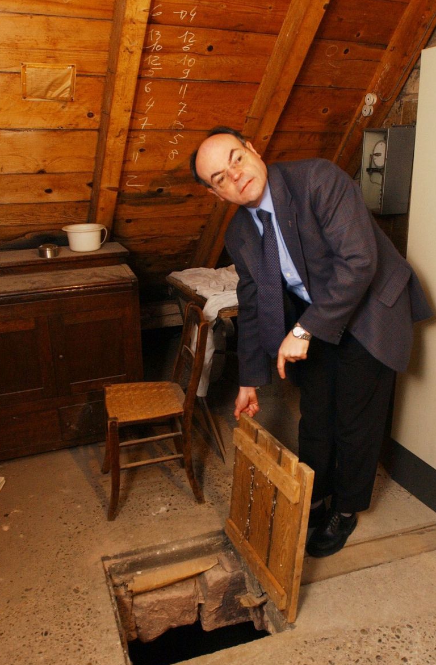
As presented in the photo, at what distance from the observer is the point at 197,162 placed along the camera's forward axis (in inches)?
65.4

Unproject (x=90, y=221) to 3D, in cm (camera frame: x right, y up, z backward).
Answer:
(-69, 60, -303)

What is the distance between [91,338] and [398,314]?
55.5 inches

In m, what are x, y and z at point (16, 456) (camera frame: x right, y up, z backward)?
(-0.96, -0.59, -2.64)

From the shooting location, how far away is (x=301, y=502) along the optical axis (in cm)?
160

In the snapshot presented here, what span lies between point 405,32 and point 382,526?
7.47 ft

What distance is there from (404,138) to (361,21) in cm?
56

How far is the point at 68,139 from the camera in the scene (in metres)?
2.58

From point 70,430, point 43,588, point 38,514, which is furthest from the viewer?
point 70,430

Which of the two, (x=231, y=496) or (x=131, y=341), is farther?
(x=131, y=341)

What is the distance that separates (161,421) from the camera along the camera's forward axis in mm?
2442

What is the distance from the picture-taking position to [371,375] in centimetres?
188

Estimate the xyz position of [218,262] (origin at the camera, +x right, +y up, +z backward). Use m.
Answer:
(0.01, 0.48, -3.84)

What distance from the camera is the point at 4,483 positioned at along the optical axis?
2476 millimetres

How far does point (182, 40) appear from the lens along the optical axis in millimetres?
2359

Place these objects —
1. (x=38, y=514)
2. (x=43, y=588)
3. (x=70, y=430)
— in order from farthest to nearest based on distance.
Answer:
(x=70, y=430), (x=38, y=514), (x=43, y=588)

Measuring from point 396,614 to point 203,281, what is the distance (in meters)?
1.71

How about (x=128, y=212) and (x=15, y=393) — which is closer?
(x=15, y=393)

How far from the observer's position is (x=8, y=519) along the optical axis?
7.36 ft

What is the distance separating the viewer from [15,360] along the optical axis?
250cm

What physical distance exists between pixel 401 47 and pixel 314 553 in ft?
7.87

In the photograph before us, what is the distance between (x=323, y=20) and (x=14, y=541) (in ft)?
8.40

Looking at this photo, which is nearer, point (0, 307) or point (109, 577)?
point (109, 577)
